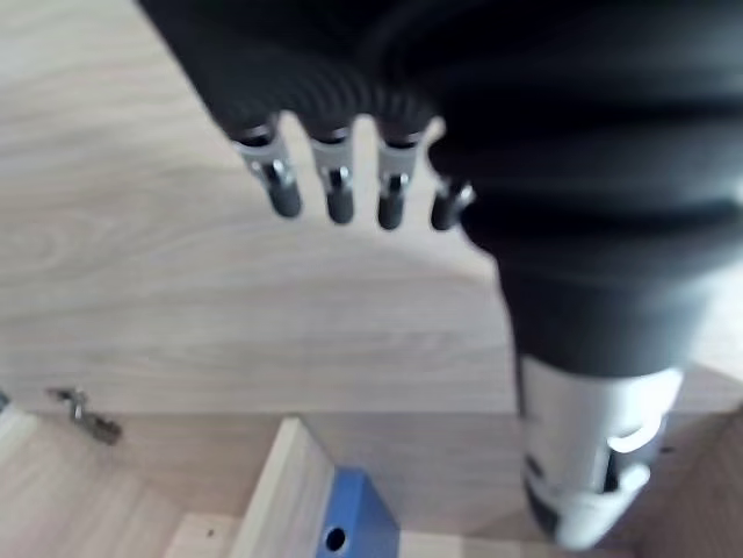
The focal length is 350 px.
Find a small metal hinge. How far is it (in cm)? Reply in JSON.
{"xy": [81, 412], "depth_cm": 41.5}
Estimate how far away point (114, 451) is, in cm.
48.9
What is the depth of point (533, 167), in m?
0.045
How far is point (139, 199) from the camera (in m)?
0.245
